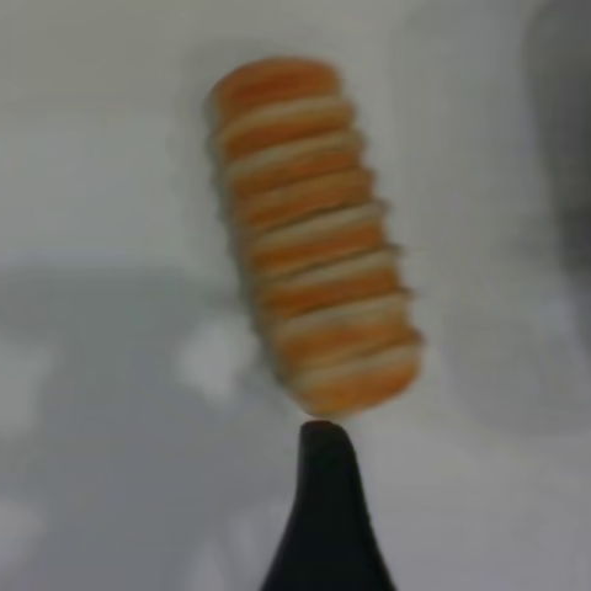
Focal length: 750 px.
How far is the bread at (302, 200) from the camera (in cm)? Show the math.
Physical size: about 14.9 cm
Edges: (263, 61), (362, 408)
Size in the image = sqrt((362 - 263)^2 + (408 - 61)^2) = 361 px
Distance = focal length * physical size / size in the image = 750 * 14.9 / 361 = 31.0 cm
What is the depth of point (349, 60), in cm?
35.6
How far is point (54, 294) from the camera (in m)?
0.33
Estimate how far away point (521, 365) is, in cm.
35.0
